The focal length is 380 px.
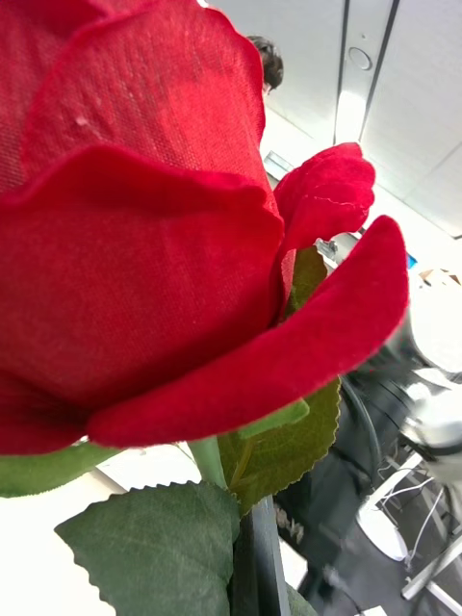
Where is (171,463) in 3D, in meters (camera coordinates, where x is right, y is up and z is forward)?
(-0.100, -0.272, 0.657)

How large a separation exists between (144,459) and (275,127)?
4.640 m

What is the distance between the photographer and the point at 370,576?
7.056ft

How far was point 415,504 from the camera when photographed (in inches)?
120.31

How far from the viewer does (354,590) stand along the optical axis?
6.414ft

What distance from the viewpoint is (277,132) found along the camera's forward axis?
451.6 centimetres

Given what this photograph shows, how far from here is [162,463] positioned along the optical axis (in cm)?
64.1

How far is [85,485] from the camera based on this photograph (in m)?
0.518

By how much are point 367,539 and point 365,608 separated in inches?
24.44

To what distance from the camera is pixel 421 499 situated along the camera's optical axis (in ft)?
9.996

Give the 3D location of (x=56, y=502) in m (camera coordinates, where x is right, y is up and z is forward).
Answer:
(-0.216, -0.244, 0.468)

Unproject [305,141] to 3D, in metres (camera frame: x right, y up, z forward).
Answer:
(0.924, 2.006, 4.530)

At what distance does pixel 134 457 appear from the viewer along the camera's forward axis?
0.610 meters

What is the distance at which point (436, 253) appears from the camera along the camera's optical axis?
4252 mm
